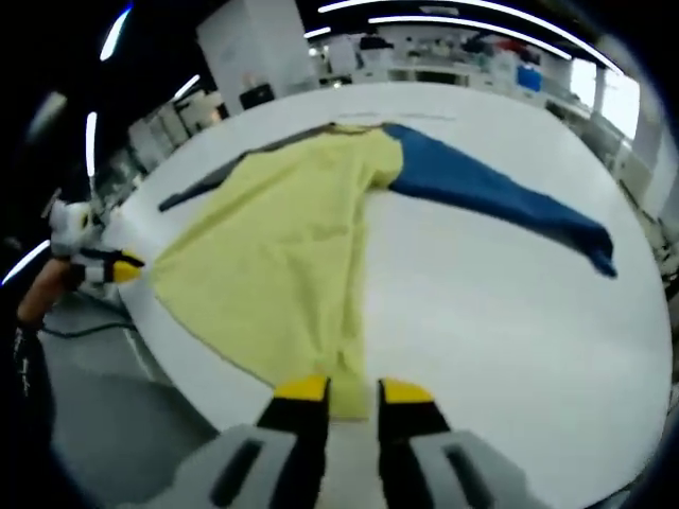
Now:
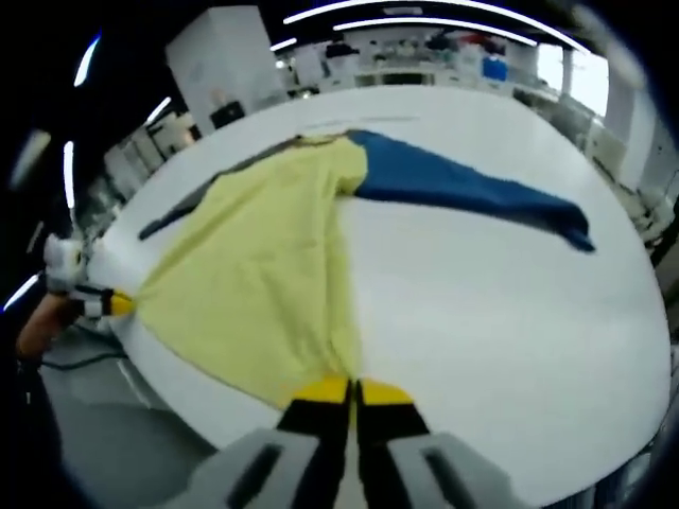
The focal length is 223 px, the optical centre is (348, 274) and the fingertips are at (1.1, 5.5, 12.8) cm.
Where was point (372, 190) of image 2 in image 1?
[407, 185]
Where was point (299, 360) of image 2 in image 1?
[316, 347]
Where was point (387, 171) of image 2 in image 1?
[423, 168]
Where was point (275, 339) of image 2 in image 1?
[293, 324]
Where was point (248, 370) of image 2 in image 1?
[261, 353]
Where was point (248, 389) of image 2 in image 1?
[259, 373]
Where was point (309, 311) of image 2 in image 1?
[331, 299]
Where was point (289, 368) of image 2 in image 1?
[304, 355]
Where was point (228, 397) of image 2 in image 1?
[236, 379]
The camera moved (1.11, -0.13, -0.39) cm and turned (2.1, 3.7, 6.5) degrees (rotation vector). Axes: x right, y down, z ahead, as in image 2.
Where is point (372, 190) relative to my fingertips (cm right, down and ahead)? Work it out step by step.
In image 1: (407, 185)
Lens distortion: small
Corrected for the turn = (407, 185) rotated by (-2.1, -3.7, -6.5) degrees = (381, 190)
Disparity in x = 381 - 372 = 9 px, too small to triangulate
Depth by eye ≈ 23.0 cm
Right of the camera ≈ 2.6 cm
Down from the camera ≈ -9.3 cm
From the fingertips = (right, down, depth) - fingertips = (2.6, -9.3, 23.0) - (1.1, 5.5, 12.8) = (1.5, -14.8, 10.2) cm
Would closing now pinch that exact spot? no
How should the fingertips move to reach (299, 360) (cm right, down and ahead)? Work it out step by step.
In image 1: (316, 347)
Lens distortion: too large to triangulate
Depth by eye ≈ 13.3 cm
Right of the camera ≈ -3.1 cm
Down from the camera ≈ 5.4 cm
From the fingertips = (right, down, depth) - fingertips = (-3.1, 5.4, 13.3) - (1.1, 5.5, 12.8) = (-4.2, -0.1, 0.5) cm
Would closing now pinch that exact spot? maybe
